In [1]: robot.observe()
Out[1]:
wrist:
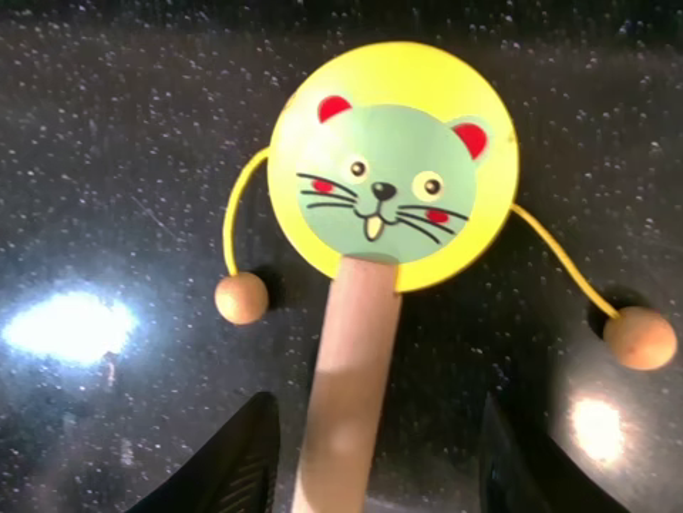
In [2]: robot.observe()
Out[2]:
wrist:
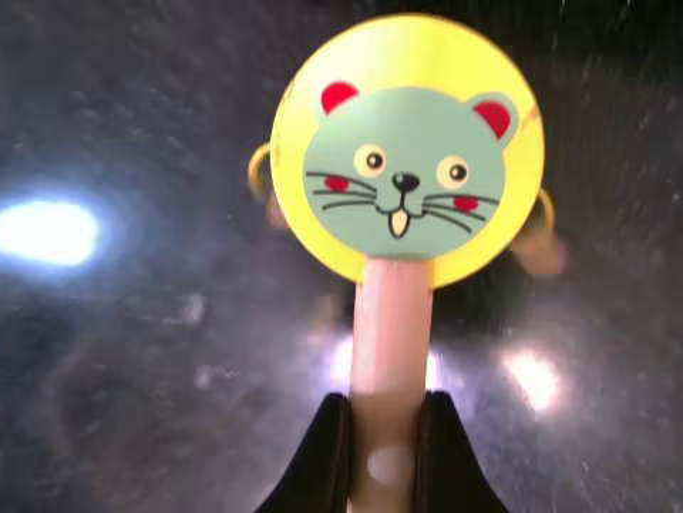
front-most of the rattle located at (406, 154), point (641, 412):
rattle located at (406, 154)
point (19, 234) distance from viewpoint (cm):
15.6
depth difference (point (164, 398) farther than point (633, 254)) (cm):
3.7
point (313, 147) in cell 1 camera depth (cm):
8.9
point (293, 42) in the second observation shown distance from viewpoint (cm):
12.6
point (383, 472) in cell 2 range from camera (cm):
8.1
